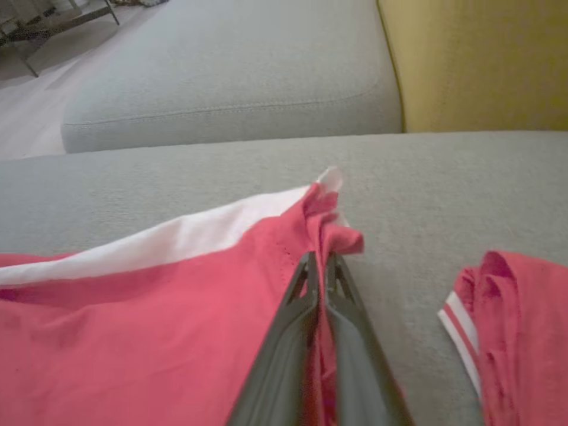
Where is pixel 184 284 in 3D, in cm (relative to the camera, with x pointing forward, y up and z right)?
(16.4, -3.9, -5.3)

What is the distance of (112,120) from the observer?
473 mm

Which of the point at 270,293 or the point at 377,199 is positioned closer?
the point at 270,293

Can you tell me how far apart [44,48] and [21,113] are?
0.917m

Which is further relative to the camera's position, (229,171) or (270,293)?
(229,171)

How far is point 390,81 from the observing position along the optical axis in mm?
430

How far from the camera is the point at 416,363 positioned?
0.130m

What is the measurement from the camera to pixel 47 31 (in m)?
1.972

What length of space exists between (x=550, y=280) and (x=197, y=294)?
0.163 m

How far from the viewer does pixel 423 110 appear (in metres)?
0.378

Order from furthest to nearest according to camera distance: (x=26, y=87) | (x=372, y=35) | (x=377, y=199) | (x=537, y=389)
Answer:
(x=26, y=87)
(x=372, y=35)
(x=377, y=199)
(x=537, y=389)

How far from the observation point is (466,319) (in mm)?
129

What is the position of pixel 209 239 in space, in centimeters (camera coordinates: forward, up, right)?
(17.2, -1.5, -4.2)

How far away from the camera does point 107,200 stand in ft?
0.866

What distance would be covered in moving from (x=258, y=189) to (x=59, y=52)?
2.350 meters

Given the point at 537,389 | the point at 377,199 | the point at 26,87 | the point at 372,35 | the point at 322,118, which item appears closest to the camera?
the point at 537,389

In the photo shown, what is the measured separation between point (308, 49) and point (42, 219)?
1.309 ft

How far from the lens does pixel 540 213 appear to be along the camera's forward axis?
176 millimetres

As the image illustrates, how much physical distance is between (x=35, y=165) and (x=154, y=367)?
32.0cm

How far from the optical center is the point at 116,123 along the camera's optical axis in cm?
47.2

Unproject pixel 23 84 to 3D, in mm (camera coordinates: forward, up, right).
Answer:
(1689, 674, -1365)

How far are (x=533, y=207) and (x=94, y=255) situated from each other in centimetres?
27.8

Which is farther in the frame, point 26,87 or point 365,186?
point 26,87
